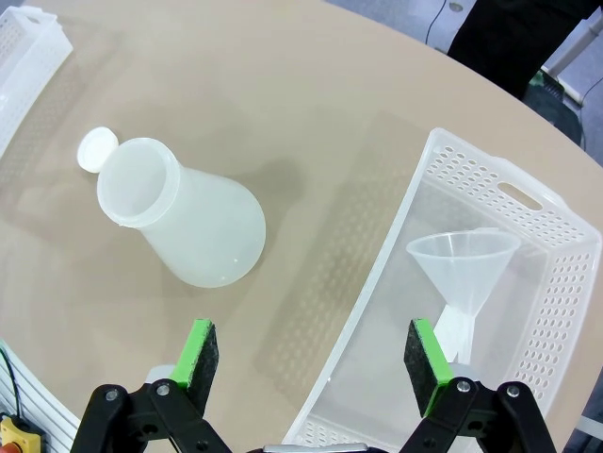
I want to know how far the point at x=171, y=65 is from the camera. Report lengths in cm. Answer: Its depth is about 35.8cm.
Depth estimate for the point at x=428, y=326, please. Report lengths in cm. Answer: I'd estimate 12.3cm.
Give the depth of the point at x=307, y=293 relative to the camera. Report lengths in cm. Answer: It's about 31.4cm away.
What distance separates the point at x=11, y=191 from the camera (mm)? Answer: 339mm or so.
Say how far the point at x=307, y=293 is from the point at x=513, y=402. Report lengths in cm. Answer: Approximately 24.4cm.
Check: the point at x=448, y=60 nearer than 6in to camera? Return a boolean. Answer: false
